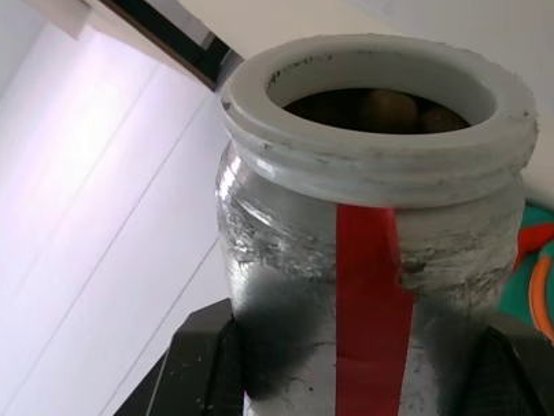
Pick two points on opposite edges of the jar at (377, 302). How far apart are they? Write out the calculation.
Real span ≈ 3.8 cm
Edge pixels: (231, 296), (494, 308)
Span in pixels = √((494 − 231)² + (308 − 296)²) = 263 px
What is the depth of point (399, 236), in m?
0.06
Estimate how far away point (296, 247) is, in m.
0.07
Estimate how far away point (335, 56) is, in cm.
7.7
